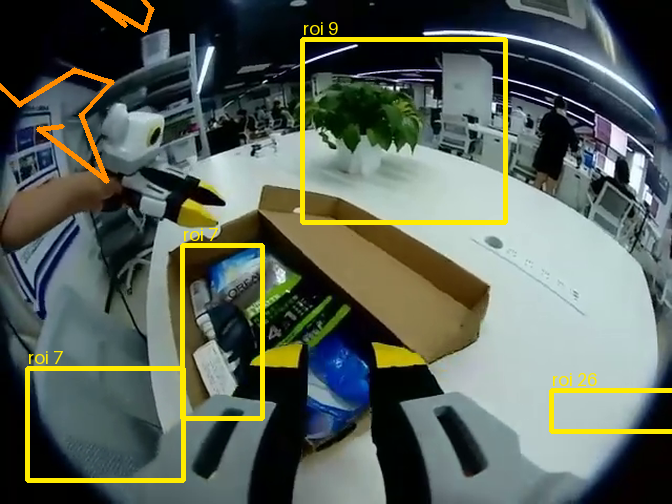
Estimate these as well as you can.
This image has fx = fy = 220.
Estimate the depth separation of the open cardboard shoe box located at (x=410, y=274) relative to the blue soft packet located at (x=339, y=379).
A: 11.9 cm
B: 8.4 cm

A

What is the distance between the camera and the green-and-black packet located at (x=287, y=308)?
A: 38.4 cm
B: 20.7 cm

B

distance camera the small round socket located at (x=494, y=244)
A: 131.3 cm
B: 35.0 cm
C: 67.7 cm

B

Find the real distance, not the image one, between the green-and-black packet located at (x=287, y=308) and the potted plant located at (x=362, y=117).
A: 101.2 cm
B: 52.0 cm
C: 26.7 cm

B

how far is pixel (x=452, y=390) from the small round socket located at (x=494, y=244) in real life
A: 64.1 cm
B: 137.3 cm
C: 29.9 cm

C

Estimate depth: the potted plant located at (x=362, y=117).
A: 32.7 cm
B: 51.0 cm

B

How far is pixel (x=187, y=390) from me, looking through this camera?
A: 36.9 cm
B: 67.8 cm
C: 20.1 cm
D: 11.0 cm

D

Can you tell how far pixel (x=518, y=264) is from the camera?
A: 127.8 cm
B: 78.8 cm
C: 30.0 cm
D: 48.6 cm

C

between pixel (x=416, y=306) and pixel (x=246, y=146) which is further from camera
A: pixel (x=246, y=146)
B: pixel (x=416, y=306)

A

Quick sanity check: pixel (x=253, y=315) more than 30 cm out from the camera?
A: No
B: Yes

A

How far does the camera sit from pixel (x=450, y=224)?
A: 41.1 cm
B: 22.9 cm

A

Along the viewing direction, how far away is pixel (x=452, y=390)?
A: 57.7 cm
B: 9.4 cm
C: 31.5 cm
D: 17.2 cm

D

